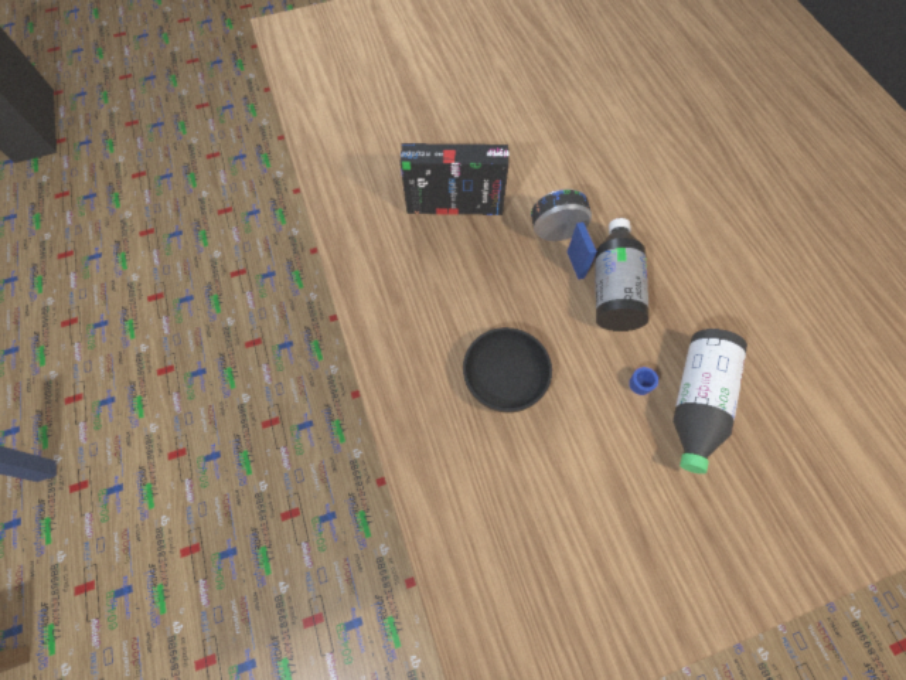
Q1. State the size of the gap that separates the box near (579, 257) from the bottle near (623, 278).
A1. 0.9 centimeters

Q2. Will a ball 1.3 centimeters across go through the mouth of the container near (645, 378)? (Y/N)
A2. Y

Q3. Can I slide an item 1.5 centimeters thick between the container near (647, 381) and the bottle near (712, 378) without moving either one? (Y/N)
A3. Y

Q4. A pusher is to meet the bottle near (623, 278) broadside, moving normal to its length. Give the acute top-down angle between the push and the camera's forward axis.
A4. 84°

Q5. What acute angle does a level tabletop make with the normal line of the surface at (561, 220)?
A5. 0°

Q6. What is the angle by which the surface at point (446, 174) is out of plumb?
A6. 0°

